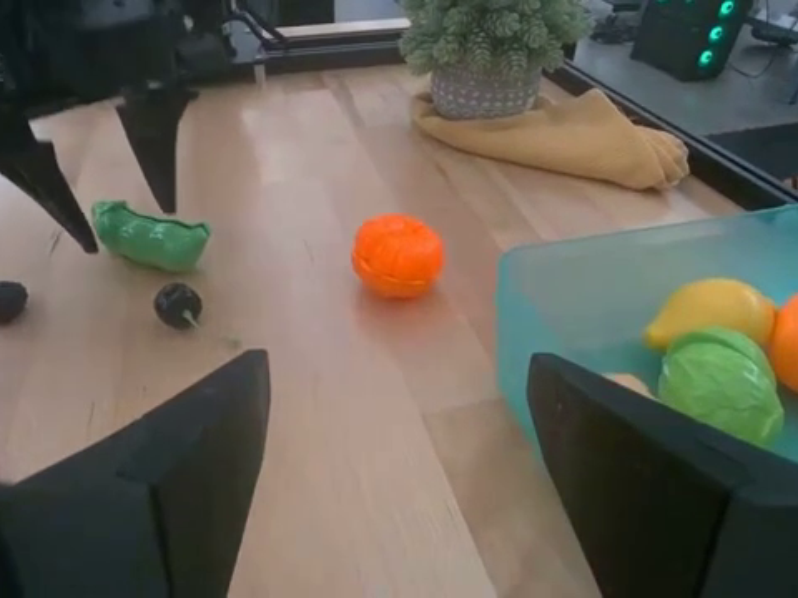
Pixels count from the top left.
If this photo were turned upside down, would the bushy plant show up to the left or right of the green veggie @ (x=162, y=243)? Return JSON.
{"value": "left"}
If the bushy plant were moved slightly rightward in the frame, would it get farther from the green veggie in the image? Return JSON.
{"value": "yes"}
With y pointing up, when moving the mouse from the green veggie to the bushy plant, is the vertical offset negative or positive? Return JSON.
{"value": "positive"}
